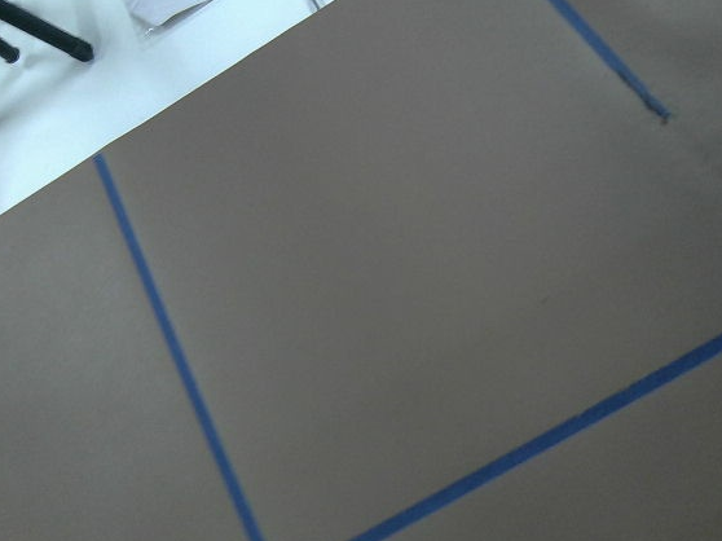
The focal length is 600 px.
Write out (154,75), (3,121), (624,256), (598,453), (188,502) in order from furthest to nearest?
(3,121) > (154,75) > (188,502) > (624,256) > (598,453)

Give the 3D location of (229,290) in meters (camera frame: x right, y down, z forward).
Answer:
(-0.103, 0.016, 0.479)

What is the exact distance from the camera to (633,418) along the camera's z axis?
37.1 centimetres

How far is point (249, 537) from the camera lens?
0.420 m

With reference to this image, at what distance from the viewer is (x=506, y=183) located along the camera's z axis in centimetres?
43.8

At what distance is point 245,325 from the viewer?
0.467 m

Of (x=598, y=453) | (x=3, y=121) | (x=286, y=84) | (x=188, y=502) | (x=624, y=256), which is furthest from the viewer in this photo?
(x=3, y=121)

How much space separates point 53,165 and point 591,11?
1.936ft

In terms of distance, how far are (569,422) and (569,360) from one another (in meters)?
0.040

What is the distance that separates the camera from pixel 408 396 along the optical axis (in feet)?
1.364

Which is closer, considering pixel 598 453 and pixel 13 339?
pixel 598 453

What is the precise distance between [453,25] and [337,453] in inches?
13.63

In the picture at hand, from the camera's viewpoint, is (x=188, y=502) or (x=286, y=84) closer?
(x=188, y=502)

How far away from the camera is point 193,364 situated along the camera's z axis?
0.470 m

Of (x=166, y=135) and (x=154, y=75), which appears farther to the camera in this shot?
(x=154, y=75)

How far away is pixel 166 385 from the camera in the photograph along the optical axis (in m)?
0.471

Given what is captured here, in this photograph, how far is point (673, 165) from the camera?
407 millimetres

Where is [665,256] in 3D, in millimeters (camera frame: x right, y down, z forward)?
(202, -9, 392)

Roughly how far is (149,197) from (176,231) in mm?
45

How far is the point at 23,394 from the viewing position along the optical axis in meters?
0.506

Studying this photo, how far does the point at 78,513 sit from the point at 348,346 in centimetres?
24.3

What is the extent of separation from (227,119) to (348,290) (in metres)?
0.195

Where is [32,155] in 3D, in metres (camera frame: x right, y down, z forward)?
(-0.383, -0.134, 0.716)
